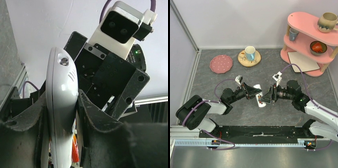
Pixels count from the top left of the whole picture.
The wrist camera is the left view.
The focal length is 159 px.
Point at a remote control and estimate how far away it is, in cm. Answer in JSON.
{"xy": [61, 79], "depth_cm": 9.8}
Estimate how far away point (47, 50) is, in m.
0.746
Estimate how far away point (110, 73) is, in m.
0.215
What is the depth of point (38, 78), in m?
0.804
